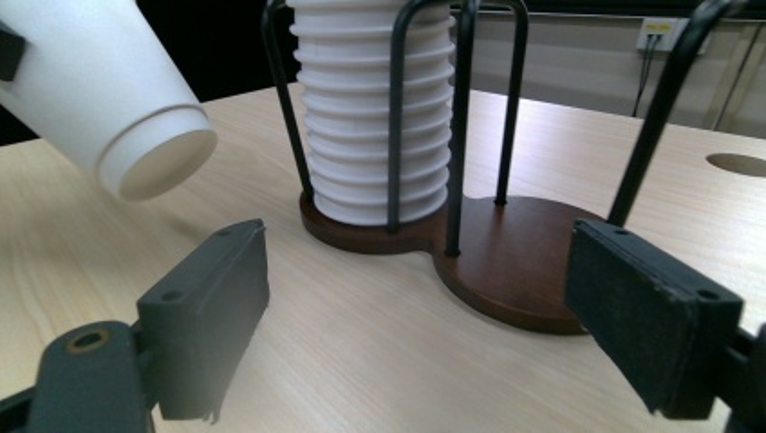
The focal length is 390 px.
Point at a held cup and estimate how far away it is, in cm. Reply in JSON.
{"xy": [98, 92], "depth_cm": 17.7}
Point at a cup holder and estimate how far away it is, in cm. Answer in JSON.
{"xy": [510, 262], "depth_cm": 19.6}
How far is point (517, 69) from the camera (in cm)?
20.8
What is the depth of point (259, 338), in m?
0.173
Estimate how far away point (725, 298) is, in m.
0.063
